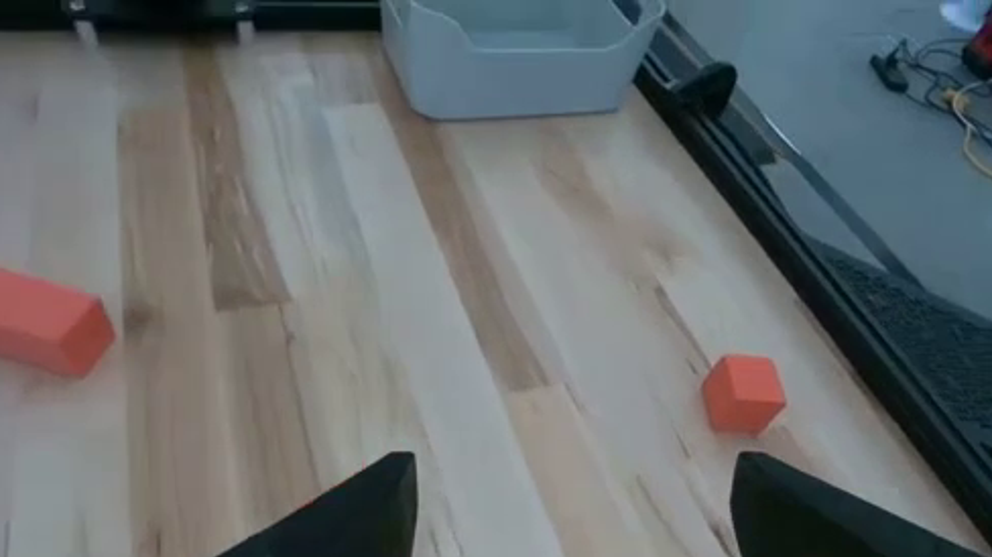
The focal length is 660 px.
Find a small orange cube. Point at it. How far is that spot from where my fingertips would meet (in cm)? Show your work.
Where the fingertips would meet: pixel (581, 482), depth ~ 10.9 cm
Small orange cube: pixel (745, 393), depth ~ 34.2 cm
Ahead = object depth - fingertip depth = 34.2 - 10.9 = 23.3 cm
Right of the fingertips ~ 10.7 cm
Down from the fingertips ~ -0.6 cm
Total distance = sqrt(ahead**2 + right**2 + down**2) = sqrt(23.3**2 + 10.7**2 + (-0.6)**2) = 25.6 cm
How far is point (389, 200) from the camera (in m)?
0.43
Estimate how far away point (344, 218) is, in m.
0.41
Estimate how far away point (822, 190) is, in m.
2.11
